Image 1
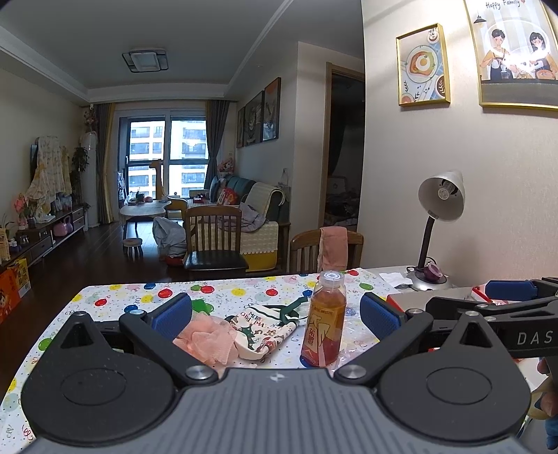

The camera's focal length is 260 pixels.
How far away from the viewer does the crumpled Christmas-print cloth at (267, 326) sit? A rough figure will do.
I'd estimate 0.54m.
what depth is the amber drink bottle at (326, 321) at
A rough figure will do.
Roughly 0.41m from the viewpoint.
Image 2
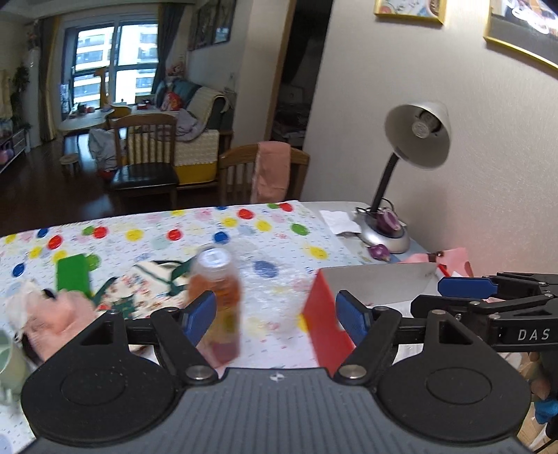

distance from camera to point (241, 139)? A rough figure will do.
2.06m from the camera.
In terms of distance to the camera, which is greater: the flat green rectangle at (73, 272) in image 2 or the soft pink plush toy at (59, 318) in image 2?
The flat green rectangle is further.
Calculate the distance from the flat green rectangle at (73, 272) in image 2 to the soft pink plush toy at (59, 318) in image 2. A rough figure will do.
Straight line: 0.16m.
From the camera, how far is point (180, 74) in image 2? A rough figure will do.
3.56m or so.
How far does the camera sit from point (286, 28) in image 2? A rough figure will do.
Its depth is about 1.60m.
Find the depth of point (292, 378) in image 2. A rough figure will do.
Roughly 0.05m from the viewpoint.
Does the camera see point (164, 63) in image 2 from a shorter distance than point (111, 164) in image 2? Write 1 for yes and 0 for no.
0
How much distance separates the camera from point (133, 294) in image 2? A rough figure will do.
Close to 0.38m.
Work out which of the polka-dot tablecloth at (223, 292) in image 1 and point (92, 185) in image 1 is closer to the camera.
The polka-dot tablecloth at (223, 292) in image 1 is closer.
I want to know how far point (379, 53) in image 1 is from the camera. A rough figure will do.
Its depth is about 1.05m.
